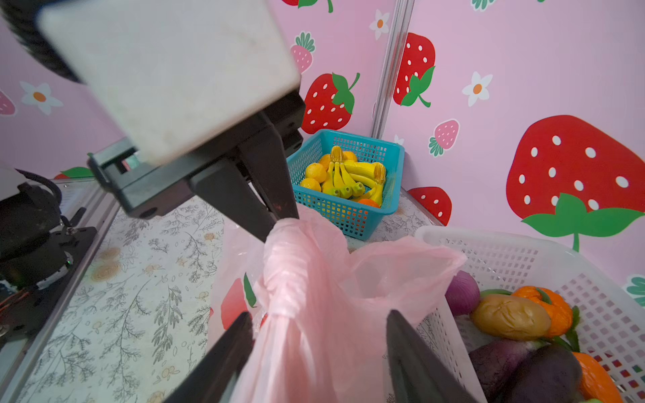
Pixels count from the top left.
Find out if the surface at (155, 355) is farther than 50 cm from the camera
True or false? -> false
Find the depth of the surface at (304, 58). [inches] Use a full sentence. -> The range from the camera to the surface at (304, 58) is 24.0 in.
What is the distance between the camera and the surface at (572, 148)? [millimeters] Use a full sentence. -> The distance between the lens and the surface at (572, 148) is 353 mm.
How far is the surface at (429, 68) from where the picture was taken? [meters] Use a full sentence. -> From the viewpoint of this photo, the surface at (429, 68) is 0.582 m away.
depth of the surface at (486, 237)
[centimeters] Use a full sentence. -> Seen from the camera, the surface at (486, 237) lies at a depth of 37.3 cm.
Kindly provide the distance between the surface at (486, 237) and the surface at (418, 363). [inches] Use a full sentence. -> The distance of the surface at (486, 237) from the surface at (418, 363) is about 15.6 in.
